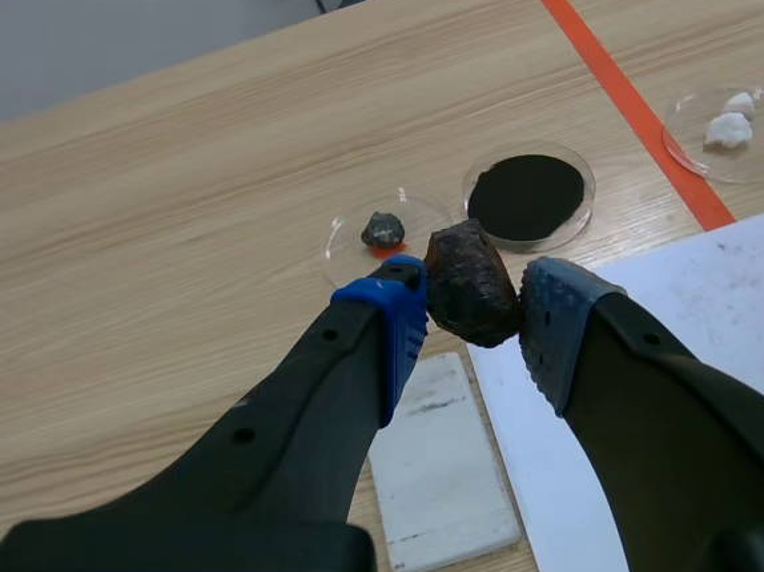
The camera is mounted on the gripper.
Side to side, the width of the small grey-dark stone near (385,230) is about 2.7 centimeters.
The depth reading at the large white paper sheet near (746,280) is 29.1 centimeters.
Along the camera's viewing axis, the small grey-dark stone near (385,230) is 34.3 centimeters out.
